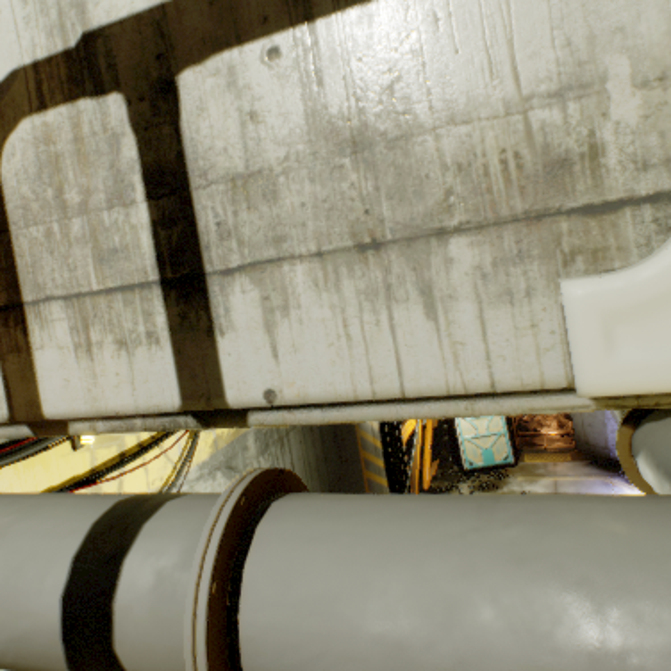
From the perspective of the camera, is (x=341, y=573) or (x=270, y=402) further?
(x=270, y=402)

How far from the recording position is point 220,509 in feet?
4.84

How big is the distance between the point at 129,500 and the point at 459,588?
40.1 inches

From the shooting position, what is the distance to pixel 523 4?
56.2 inches

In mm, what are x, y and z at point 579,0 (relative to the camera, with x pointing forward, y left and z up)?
(1384, -621, 857)

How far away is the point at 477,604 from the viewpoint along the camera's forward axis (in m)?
1.21

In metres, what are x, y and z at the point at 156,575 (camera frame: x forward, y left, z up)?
(1.50, 0.45, -0.59)

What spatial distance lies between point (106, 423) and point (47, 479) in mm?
3597

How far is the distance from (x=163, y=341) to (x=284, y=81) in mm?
980

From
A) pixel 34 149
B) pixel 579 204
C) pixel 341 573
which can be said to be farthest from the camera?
pixel 34 149

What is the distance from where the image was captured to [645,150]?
1406 mm

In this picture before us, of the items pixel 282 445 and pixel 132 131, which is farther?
pixel 282 445

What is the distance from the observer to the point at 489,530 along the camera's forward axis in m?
1.29

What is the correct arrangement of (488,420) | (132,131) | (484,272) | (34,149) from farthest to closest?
(488,420)
(34,149)
(132,131)
(484,272)

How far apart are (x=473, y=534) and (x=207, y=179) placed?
1309 mm

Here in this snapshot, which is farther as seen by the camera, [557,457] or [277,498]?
[557,457]

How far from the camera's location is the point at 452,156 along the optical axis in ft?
5.13

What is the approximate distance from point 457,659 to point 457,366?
28.8 inches

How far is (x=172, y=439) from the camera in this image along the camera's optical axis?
23.0ft

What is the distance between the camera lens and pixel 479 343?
1.64m

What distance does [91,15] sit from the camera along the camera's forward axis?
6.15 feet

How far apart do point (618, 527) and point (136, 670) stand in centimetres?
120

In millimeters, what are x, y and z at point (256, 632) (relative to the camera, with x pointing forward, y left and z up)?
(1364, 181, -659)
